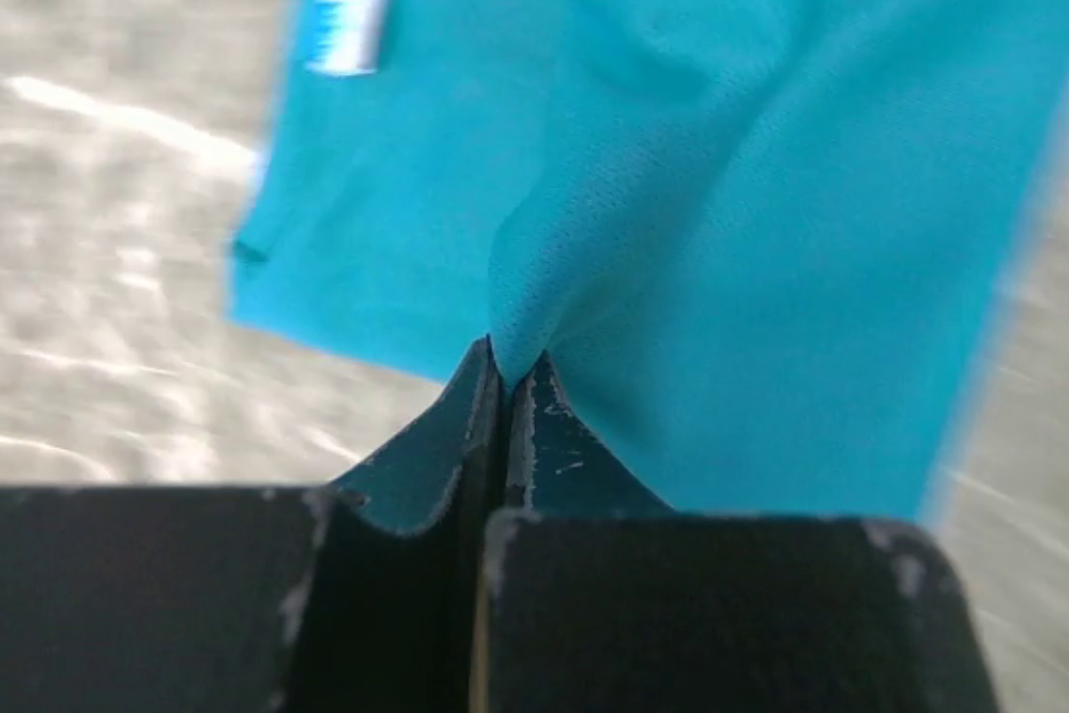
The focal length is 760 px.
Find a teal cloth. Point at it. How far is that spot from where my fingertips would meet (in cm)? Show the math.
Where the fingertips would meet: at (517, 364), depth: about 14.9 cm
Teal cloth: at (698, 132), depth: about 21.3 cm
Ahead = object depth - fingertip depth = 21.3 - 14.9 = 6.4 cm
Right of the fingertips: about 4.8 cm
Down from the fingertips: about -5.7 cm
Distance = sqrt(ahead^2 + right^2 + down^2) = sqrt(6.4^2 + 4.8^2 + (-5.7)^2) = 9.8 cm
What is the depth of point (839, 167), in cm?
21.3
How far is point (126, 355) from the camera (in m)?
0.263
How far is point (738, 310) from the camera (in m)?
0.215
